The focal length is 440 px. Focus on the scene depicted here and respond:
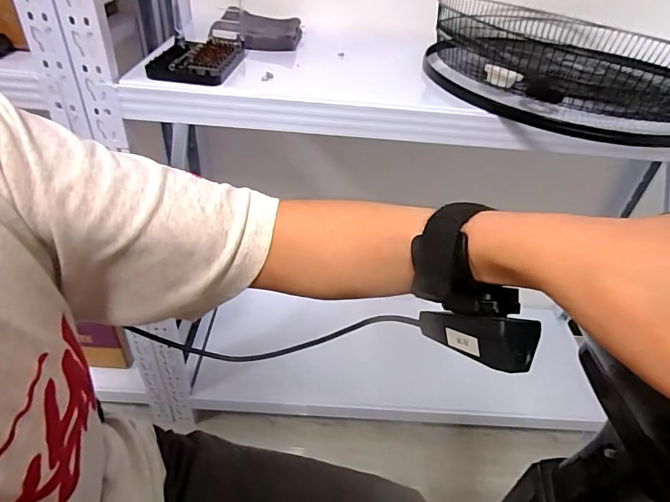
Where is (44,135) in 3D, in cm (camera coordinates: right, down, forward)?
(-17.6, -7.0, 26.3)

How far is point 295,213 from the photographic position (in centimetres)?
31.9

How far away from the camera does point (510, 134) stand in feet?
2.12

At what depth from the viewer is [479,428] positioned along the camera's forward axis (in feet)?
3.93

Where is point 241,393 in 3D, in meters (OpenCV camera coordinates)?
(-0.243, 0.370, 1.127)

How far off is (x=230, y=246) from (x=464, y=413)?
101.5 centimetres

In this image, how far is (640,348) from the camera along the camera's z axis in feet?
0.56

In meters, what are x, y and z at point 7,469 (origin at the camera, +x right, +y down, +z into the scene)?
(-0.173, 0.115, 0.230)

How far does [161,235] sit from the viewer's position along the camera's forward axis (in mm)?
289

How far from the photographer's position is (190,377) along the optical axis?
3.654ft

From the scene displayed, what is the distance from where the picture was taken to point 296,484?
55.9 centimetres

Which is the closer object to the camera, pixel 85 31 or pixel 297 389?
pixel 85 31

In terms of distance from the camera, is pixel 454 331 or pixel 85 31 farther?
pixel 85 31

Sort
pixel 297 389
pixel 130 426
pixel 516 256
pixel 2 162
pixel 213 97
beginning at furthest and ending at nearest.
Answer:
pixel 297 389 → pixel 213 97 → pixel 130 426 → pixel 2 162 → pixel 516 256

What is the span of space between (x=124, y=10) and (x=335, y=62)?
44.0cm

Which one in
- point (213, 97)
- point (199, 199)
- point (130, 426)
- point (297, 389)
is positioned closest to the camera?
point (199, 199)

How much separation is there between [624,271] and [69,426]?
0.32 meters

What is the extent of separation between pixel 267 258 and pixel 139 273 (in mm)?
91

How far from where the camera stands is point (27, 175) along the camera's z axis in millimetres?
248

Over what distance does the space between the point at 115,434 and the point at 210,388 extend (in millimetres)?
644

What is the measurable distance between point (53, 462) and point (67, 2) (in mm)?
555

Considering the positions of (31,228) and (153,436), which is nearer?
(31,228)

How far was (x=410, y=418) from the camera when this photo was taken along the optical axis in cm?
111.3
